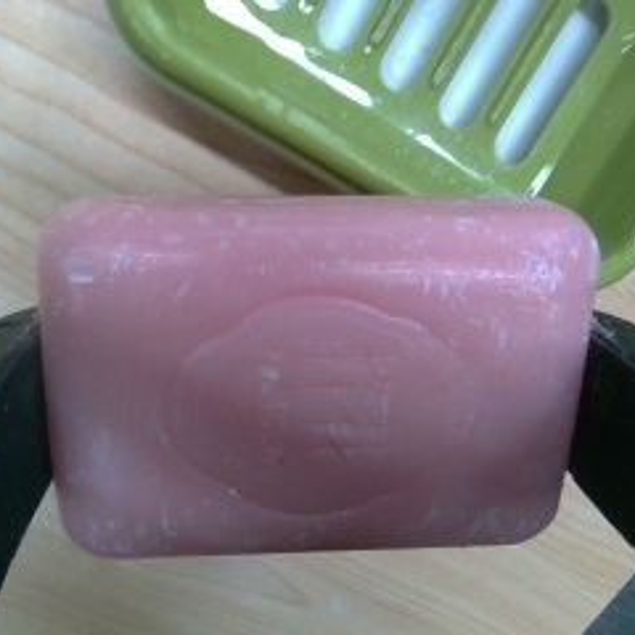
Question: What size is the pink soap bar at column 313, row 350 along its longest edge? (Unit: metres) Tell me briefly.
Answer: Looks like 0.068 m.

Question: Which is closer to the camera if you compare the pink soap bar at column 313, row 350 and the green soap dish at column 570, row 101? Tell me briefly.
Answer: Going with the pink soap bar.

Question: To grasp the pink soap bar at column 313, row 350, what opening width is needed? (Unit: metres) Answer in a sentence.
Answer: My estimate is 0.046 m.

